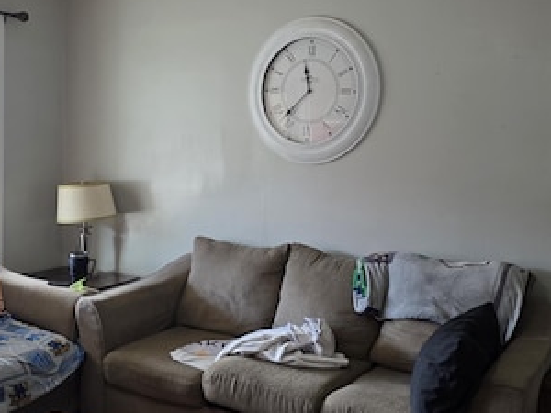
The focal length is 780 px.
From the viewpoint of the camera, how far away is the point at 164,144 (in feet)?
14.1

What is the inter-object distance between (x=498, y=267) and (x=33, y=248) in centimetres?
263

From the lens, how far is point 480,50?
11.3 ft

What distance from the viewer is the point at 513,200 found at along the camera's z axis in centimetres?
340

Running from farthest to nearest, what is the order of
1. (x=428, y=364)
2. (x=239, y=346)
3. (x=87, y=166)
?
(x=87, y=166)
(x=239, y=346)
(x=428, y=364)

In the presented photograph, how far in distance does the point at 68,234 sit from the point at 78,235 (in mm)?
70

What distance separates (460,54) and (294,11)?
0.86m

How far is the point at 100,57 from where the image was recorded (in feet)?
14.7

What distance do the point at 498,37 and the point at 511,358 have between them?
1417mm

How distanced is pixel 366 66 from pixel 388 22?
22cm

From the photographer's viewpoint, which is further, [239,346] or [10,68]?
[10,68]

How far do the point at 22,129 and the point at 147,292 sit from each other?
133 cm

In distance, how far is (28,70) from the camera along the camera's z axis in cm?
432

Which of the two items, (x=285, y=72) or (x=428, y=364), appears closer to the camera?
(x=428, y=364)

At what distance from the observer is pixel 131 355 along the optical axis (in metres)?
3.35

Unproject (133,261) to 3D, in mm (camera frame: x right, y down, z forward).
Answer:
(-817, 314, 4422)

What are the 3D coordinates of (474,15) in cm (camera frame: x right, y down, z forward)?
(87, -84, 344)

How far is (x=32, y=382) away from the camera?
125 inches

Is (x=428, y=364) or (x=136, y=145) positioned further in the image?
(x=136, y=145)

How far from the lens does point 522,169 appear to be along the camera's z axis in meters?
3.38

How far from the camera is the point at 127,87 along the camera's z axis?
439cm

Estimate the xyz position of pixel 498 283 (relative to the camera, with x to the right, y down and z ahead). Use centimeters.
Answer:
(90, 31, 319)

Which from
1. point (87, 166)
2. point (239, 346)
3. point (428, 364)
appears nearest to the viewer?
point (428, 364)
